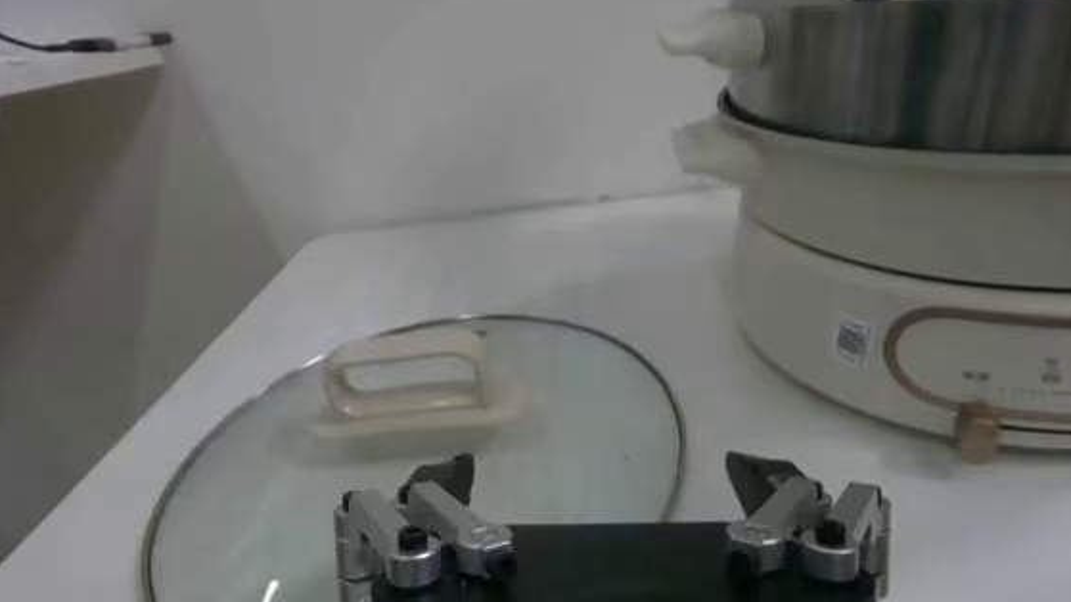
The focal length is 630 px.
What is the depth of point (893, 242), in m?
0.280
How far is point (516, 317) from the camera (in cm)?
47.3
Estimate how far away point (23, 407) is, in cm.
81.4
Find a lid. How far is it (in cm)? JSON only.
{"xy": [276, 470], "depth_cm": 35.5}
